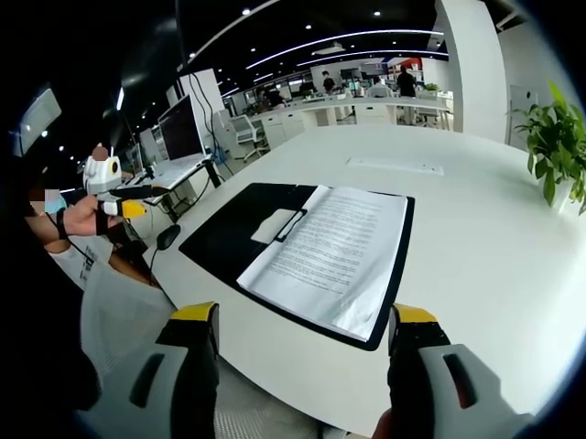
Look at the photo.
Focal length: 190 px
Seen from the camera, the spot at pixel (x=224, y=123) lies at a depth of 3.20 m.
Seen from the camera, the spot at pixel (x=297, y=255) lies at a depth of 0.30 m.
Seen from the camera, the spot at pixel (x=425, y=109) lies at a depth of 2.77 m.
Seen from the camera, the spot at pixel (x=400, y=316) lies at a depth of 0.08 m.
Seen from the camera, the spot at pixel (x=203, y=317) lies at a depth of 0.08 m.
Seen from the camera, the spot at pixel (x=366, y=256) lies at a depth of 0.27 m.
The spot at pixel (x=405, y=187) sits 0.40 m from the camera.
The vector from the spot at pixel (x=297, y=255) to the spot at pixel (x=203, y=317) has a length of 0.23 m.
